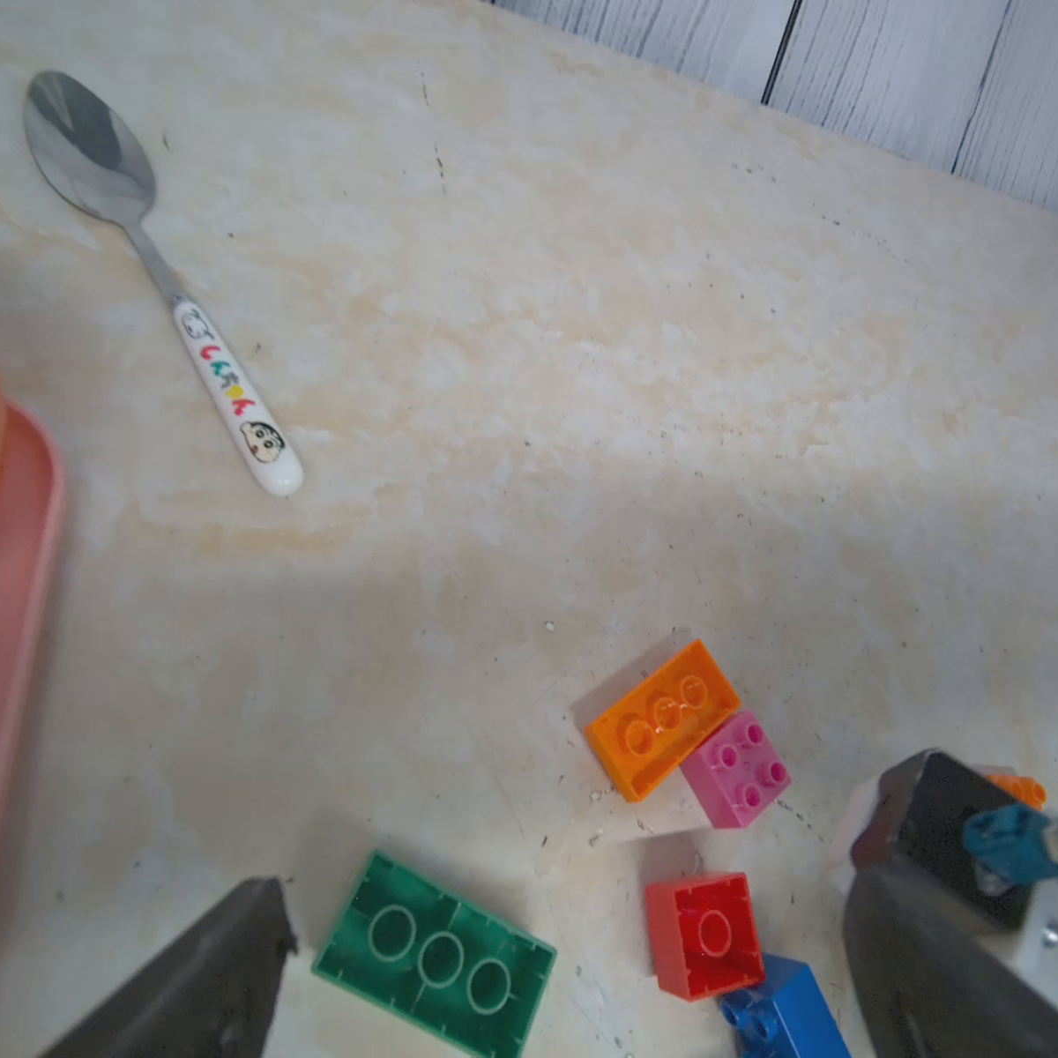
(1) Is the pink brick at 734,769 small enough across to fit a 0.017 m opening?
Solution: No.
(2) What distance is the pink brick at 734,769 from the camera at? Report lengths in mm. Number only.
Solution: 229
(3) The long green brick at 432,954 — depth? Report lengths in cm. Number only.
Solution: 17.5
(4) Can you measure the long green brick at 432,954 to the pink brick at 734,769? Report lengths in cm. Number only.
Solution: 12.4
